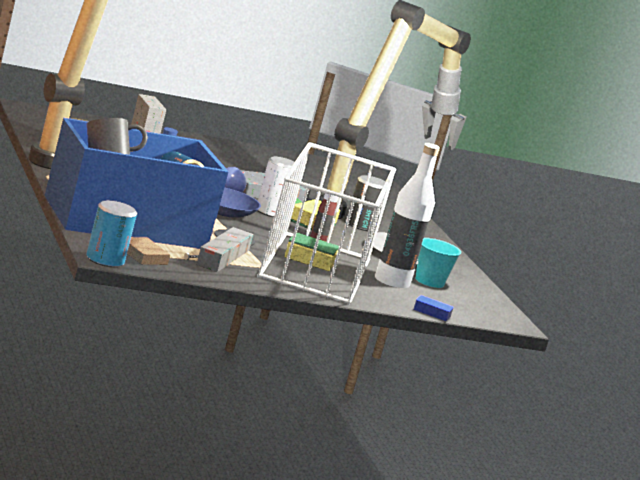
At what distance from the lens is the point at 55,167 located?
3.961 meters

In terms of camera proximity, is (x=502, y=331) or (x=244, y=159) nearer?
(x=502, y=331)

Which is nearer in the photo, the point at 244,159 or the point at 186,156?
the point at 186,156

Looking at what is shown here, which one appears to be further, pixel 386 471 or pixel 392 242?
pixel 386 471

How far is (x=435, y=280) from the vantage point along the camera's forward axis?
4.118 meters

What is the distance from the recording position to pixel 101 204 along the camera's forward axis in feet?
12.070

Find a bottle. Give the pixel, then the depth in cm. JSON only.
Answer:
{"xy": [328, 218], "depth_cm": 420.8}

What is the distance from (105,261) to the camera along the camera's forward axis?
368.4cm

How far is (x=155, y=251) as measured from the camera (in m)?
3.782

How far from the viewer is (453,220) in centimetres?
794.3

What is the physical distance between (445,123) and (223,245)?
213.1 cm

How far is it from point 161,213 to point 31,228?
102.89 inches

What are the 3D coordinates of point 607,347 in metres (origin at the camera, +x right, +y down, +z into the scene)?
(1.010, 0.378, 6.870)

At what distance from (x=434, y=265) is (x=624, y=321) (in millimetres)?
3258

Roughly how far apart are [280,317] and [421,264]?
7.089 feet

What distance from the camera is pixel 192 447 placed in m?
5.089

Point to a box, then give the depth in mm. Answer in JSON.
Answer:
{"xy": [147, 252], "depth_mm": 3763}

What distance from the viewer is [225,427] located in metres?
5.273

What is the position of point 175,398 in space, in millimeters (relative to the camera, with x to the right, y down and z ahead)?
(-397, 436, 5373)
